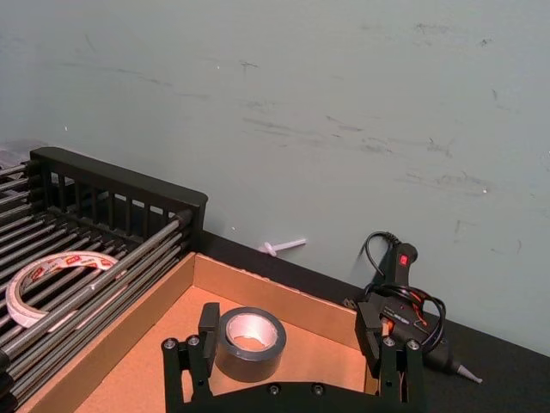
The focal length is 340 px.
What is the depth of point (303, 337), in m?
0.32
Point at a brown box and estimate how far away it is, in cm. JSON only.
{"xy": [115, 374], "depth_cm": 25.2}
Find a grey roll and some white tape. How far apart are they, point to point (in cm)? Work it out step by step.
Grey roll: pixel (249, 366), depth: about 25.9 cm
White tape: pixel (26, 314), depth: about 25.6 cm
Difference in the image plane: about 17.5 cm
Depth difference = 25.9 - 25.6 = 0.3 cm
Distance = sqrt(difference in the image plane^2 + depth difference^2) = sqrt(17.5^2 + 0.3^2) = 17.5 cm
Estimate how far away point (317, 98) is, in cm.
36.2
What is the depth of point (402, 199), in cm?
36.9
